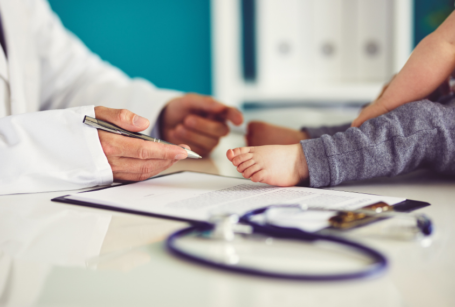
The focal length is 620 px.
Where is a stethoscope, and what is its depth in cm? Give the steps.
Location: (270, 230)
Edge pixels: (169, 236), (387, 262)
Size in the image = √((387 − 169)² + (262 − 236)²) = 220 px
True size ≈ 17.3 cm
Distance from the camera = focal length × true size / size in the image = 620 × 17.3 / 220 = 48.8 cm
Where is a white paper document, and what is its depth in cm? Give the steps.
Location: (221, 199)
Edge pixels: (68, 196), (399, 201)
Size in the image = √((399 − 68)² + (201 − 196)²) = 331 px
True size ≈ 33.4 cm
Distance from the camera = focal length × true size / size in the image = 620 × 33.4 / 331 = 62.6 cm
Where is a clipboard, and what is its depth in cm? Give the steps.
Location: (399, 206)
Edge pixels: (54, 200), (428, 203)
Size in the image = √((428 − 54)² + (203 − 200)²) = 374 px
True size ≈ 35.6 cm
Distance from the camera = focal length × true size / size in the image = 620 × 35.6 / 374 = 59.0 cm
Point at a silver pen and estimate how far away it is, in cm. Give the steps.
Location: (129, 133)
Edge pixels: (83, 119), (201, 157)
Size in the image = √((201 − 83)² + (157 − 119)²) = 124 px
True size ≈ 13.8 cm
Distance from the camera = focal length × true size / size in the image = 620 × 13.8 / 124 = 69.0 cm
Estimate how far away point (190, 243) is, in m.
0.495
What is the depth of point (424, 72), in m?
0.736
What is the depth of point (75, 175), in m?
0.688
